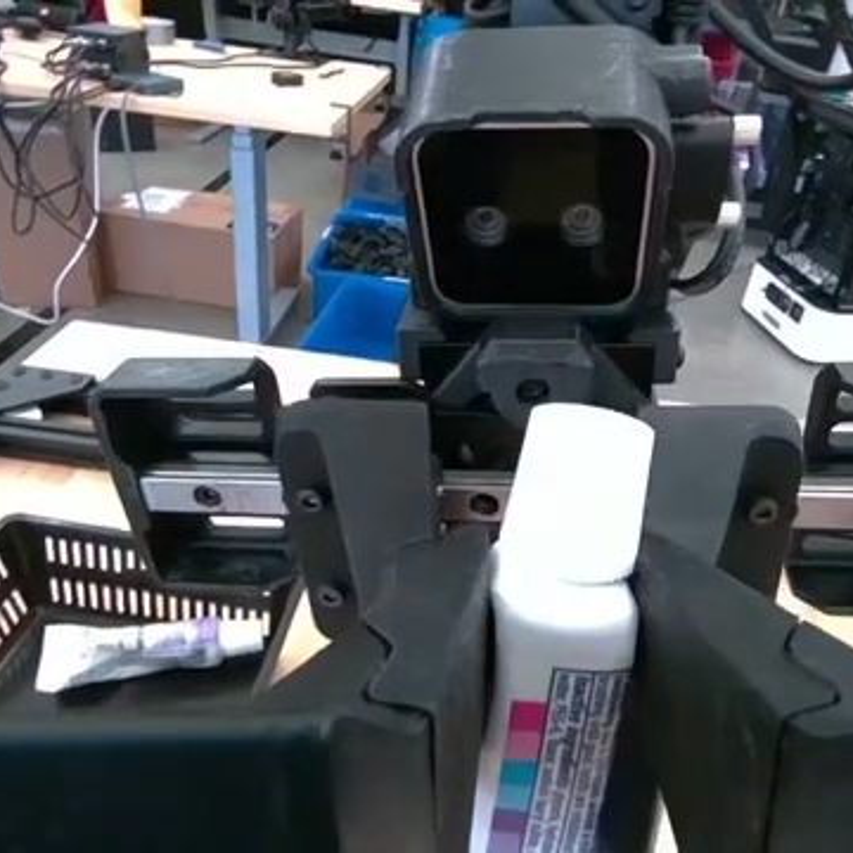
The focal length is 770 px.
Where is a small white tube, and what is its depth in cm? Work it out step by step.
Position in the image: (567, 543)
Edges: (496, 626), (636, 638)
Size in the image = √((636 - 496)² + (638 - 626)²) = 141 px
True size ≈ 1.6 cm
Depth = focal length · true size / size in the image = 770 · 1.6 / 141 = 8.7 cm
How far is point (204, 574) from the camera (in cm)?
18.1
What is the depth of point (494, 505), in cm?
16.0
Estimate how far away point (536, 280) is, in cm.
15.5
